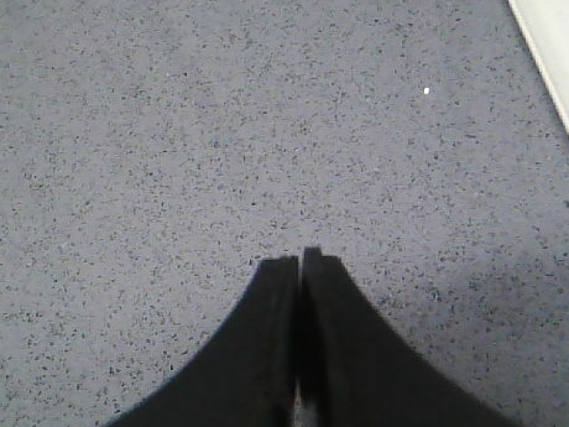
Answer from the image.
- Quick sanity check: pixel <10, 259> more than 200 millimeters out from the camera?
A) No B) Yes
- B
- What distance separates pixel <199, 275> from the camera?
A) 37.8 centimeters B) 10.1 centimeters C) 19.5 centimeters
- A
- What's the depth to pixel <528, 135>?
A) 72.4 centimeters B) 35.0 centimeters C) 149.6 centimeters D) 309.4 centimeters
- B
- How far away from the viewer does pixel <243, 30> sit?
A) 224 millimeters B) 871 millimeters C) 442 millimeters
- C
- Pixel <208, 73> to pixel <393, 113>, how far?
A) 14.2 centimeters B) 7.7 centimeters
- A
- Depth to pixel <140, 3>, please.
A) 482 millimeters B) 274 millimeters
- A
